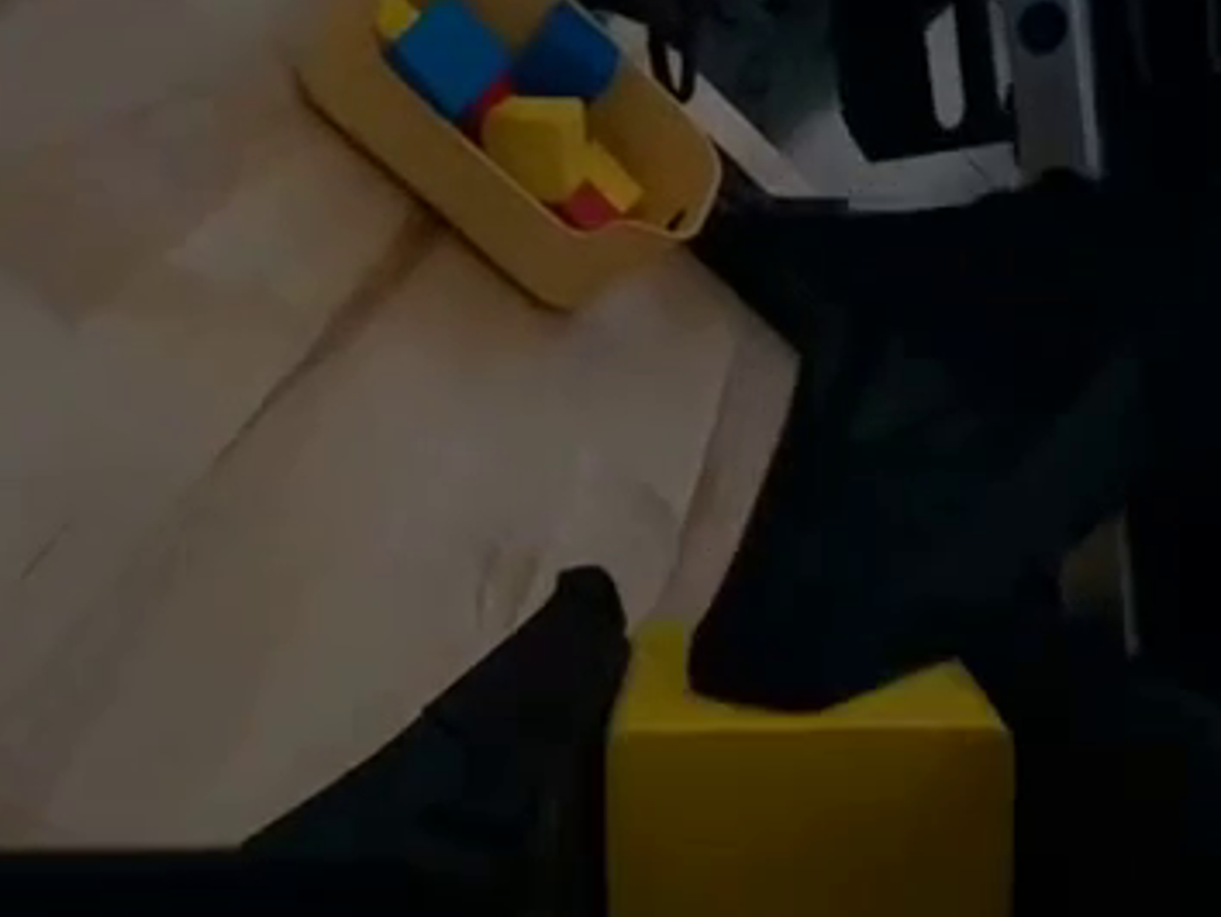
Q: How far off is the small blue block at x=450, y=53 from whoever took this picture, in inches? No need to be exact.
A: The camera is 15 in from the small blue block at x=450, y=53.
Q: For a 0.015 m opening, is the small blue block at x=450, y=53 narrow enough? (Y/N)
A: N
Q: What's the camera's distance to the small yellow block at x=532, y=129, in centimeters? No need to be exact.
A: I'd estimate 40 cm.
